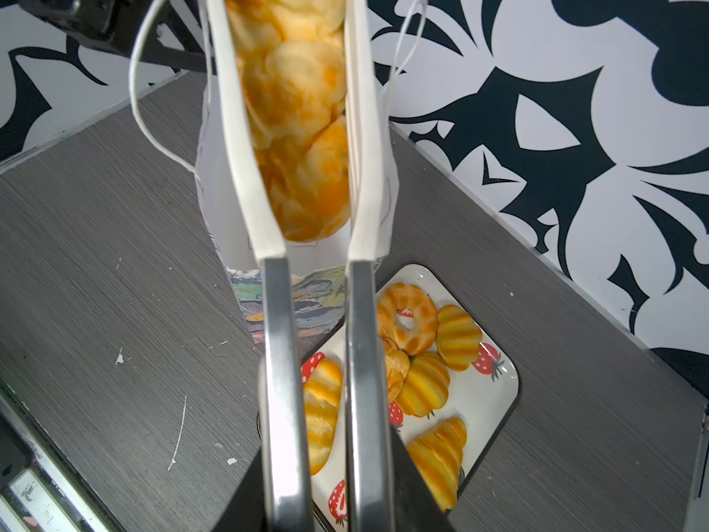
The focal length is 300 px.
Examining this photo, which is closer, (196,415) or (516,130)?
(196,415)

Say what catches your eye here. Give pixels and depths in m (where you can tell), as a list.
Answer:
- cream tray [505, 382]: 0.495 m
- ring bun [408, 318]

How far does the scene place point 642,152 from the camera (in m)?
0.43

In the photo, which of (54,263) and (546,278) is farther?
(546,278)

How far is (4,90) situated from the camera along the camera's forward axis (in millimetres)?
392

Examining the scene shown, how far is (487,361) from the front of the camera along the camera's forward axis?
0.50m

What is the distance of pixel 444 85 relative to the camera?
53.7cm

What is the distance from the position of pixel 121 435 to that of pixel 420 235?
51.2 centimetres

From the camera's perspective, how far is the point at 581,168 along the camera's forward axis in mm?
484

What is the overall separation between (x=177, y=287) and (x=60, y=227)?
184 mm

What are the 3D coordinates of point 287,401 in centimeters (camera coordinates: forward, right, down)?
(6.4, -1.5, 2.8)

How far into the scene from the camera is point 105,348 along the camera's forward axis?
1.207 ft

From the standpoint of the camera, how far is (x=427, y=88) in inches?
21.94

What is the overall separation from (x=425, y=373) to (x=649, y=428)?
16.81 inches

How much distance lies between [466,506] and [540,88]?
0.57 meters

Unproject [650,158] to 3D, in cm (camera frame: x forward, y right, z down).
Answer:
(43.1, 40.0, -13.5)

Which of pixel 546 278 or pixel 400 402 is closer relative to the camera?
pixel 400 402

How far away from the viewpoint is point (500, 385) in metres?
0.49
